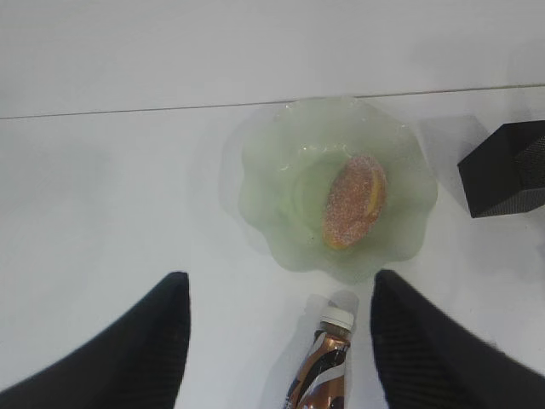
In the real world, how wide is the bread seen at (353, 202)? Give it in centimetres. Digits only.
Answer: 6.0
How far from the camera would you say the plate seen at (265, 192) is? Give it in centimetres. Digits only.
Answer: 48.6
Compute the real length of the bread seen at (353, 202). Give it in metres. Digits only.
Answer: 0.114
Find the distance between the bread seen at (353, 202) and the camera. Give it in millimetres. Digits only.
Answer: 447
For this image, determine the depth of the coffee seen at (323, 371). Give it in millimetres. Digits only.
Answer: 408
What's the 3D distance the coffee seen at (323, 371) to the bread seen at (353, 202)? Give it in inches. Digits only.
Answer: 6.7
